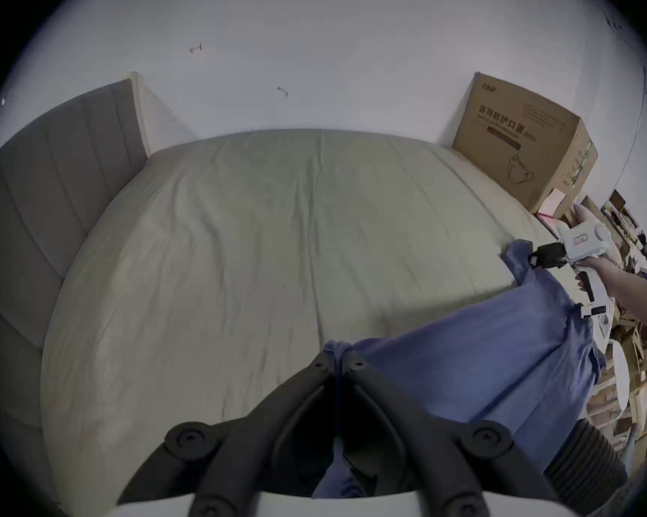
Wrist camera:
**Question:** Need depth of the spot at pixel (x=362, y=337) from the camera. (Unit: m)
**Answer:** approx. 0.226m

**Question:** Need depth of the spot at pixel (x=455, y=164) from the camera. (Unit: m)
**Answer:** approx. 0.713m

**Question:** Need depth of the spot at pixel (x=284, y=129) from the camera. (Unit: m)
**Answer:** approx. 0.749m

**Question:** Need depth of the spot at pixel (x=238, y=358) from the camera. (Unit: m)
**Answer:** approx. 0.199m

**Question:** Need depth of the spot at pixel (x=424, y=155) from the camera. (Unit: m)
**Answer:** approx. 0.700m

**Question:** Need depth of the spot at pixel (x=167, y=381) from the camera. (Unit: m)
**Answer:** approx. 0.167m

